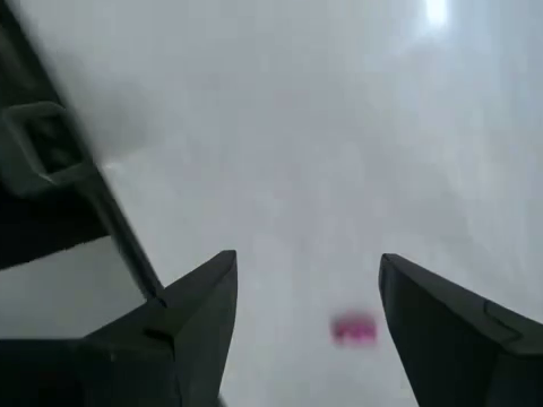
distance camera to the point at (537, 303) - 26.3 centimetres
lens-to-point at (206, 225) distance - 27.7 centimetres
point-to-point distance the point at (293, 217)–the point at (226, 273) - 18.1 centimetres
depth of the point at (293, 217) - 26.7 centimetres
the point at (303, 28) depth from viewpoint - 22.8 centimetres
